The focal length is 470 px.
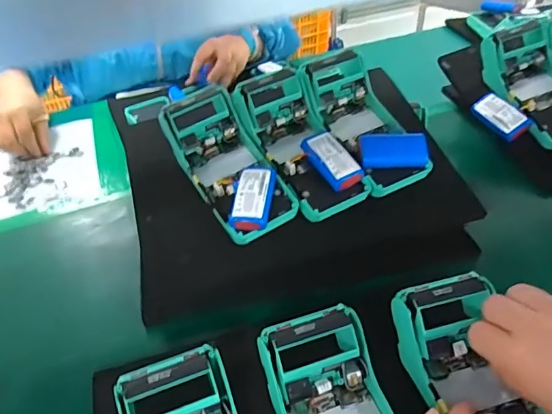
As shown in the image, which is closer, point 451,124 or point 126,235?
point 126,235

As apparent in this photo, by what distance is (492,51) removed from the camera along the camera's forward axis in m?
0.63

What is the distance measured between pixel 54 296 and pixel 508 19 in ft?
2.82

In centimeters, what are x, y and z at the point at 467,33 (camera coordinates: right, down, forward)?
(38.5, -34.8, 96.5)

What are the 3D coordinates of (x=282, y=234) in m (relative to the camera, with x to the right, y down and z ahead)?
(0.006, 0.030, 0.508)

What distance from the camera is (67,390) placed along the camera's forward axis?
397mm

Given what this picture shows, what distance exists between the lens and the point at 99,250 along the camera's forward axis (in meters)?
0.53

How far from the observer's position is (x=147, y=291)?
0.45 m

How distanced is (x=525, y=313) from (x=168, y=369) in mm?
244

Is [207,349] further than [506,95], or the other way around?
[506,95]

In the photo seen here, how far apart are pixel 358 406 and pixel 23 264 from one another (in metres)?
0.38

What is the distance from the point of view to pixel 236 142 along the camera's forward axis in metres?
0.52

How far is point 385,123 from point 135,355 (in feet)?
1.19

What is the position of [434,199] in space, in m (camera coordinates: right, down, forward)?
(0.164, -0.007, 0.496)

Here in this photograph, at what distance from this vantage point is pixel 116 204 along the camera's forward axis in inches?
23.16

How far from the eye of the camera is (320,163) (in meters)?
0.47

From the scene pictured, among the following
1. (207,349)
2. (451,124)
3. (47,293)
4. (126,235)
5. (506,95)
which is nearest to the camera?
(207,349)

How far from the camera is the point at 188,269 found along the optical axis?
476 mm

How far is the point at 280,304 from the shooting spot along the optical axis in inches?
19.49

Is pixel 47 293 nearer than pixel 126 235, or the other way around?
pixel 47 293

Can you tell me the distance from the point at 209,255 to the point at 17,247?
229 mm

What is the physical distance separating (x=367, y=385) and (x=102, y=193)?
420 millimetres

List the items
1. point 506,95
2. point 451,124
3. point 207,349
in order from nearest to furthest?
point 207,349 < point 506,95 < point 451,124
